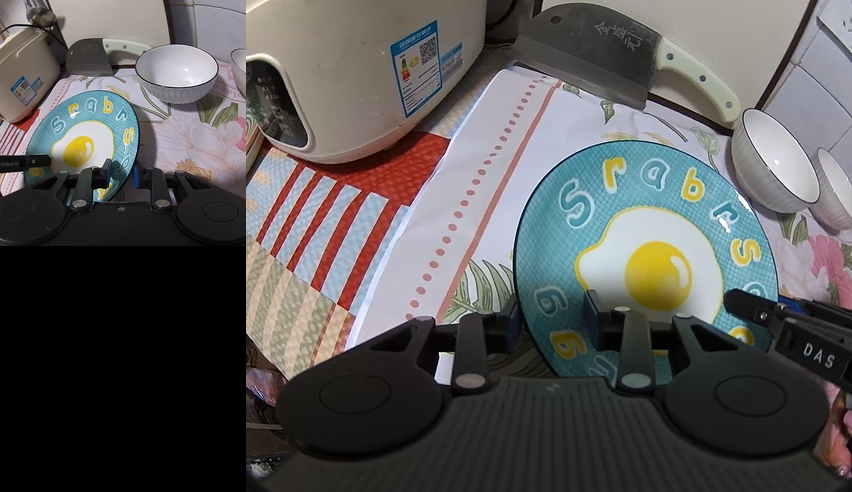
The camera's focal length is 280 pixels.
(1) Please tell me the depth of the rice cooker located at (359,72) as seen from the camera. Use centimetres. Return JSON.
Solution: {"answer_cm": 12.2}
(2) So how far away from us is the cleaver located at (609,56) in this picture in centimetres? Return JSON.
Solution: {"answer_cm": 23.9}
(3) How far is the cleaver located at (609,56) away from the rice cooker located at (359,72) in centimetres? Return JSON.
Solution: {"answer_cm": 22.5}
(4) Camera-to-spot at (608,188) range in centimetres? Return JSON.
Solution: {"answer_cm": 20.4}
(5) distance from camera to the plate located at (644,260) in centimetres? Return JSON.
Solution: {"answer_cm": 18.7}
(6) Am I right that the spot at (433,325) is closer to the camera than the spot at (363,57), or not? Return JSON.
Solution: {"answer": true}
